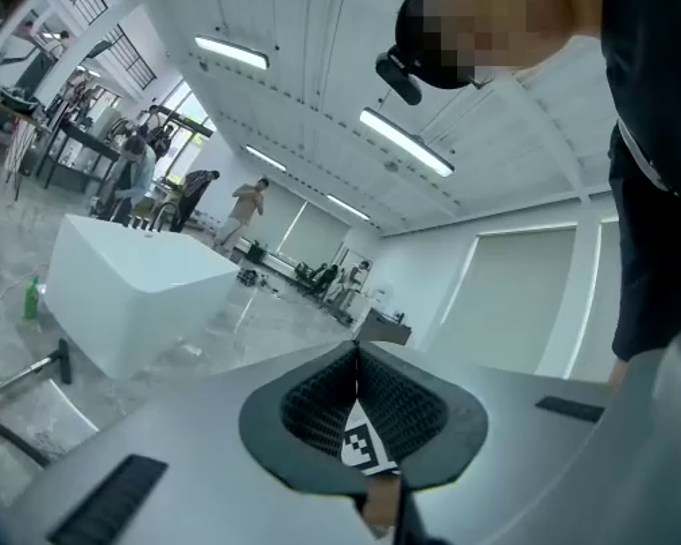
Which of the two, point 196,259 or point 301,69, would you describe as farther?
point 301,69

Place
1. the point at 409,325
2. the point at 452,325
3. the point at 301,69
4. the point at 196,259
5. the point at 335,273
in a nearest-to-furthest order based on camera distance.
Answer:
the point at 196,259 < the point at 301,69 < the point at 452,325 < the point at 409,325 < the point at 335,273

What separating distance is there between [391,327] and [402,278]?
1427 mm

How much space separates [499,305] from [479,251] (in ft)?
3.149

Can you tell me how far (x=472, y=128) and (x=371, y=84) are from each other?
1.176m

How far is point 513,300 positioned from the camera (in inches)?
75.63

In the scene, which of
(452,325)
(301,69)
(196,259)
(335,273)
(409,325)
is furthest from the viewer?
(335,273)

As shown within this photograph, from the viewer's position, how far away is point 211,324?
189.1cm

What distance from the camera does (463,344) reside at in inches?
91.78

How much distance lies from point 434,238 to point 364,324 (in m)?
2.188

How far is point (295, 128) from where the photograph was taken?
3.223m

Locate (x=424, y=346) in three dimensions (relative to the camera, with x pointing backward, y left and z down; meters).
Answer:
(-2.868, -1.224, 1.123)

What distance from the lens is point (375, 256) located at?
5655 millimetres

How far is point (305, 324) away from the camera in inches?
139.63

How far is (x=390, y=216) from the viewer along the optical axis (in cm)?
485.8

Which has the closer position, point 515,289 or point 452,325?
point 515,289

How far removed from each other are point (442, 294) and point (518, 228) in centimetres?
145.3

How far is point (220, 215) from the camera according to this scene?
521.9 cm

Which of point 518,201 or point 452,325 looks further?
point 452,325

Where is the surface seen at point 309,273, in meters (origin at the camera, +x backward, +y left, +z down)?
(-5.592, 0.848, 0.025)

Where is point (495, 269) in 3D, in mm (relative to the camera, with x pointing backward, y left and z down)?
(-2308, -2056, 5)

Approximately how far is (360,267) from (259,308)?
276.5 cm

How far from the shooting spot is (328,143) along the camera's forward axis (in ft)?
10.602
